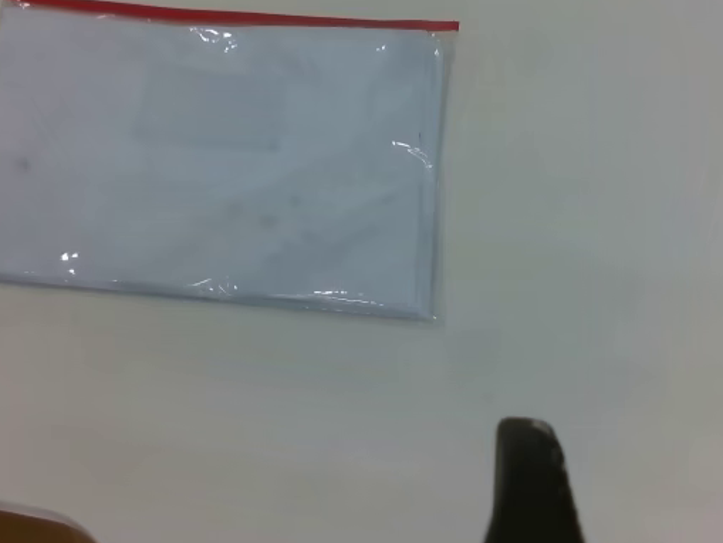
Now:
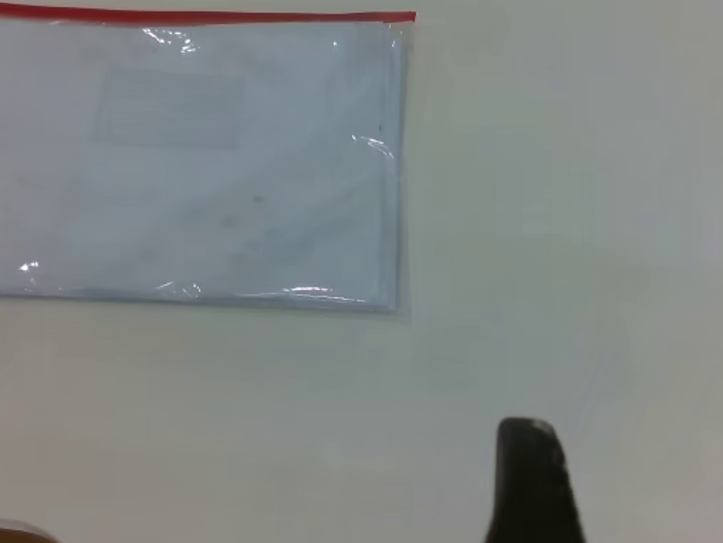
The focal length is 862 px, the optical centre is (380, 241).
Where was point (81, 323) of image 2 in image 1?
[116, 315]
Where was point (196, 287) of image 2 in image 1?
[233, 286]
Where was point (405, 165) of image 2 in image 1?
[443, 174]
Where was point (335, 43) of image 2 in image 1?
[379, 49]
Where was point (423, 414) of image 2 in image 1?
[453, 424]
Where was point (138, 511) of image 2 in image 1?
[166, 506]
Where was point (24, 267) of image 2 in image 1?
[65, 258]
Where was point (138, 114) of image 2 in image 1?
[180, 111]
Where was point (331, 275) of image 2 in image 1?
[366, 280]
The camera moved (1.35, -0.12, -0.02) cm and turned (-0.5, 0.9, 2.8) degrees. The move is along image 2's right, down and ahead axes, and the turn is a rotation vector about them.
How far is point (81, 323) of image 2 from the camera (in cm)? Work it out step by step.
Same point in image 1: (116, 315)
Lens distortion: small
Without the rotation = (116, 315) rotated by (0.5, -0.9, -2.8) degrees = (105, 321)
Shift in x = 105 - 81 = 24 px
Pixels from centre = 105 - 380 = -275 px
Depth = (focal length * move right - pixels from centre * move ahead) / shift = (862 * 1.35 - (-275) * (-0.02)) / 24 = (1163.7 - 5.5) / 24 = 1158.2 / 24 = 48.3 cm
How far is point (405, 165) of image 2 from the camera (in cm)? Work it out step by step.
Same point in image 1: (443, 174)
Lens distortion: small
Without the rotation = (443, 174) rotated by (0.5, -0.9, -2.8) degrees = (426, 164)
Shift in x = 426 - 405 = 21 px
Pixels from centre = 426 - 380 = 46 px
Depth = (focal length * move right - pixels from centre * move ahead) / shift = (862 * 1.35 - 46 * (-0.02)) / 21 = (1163.7 - (-0.92)) / 21 = 1164.62 / 21 = 55.5 cm
